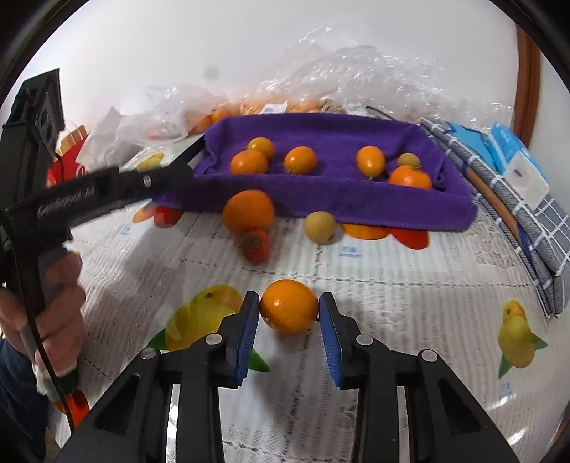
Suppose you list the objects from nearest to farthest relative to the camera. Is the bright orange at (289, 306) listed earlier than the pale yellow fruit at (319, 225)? Yes.
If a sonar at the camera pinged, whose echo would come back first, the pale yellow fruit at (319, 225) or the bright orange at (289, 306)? The bright orange.
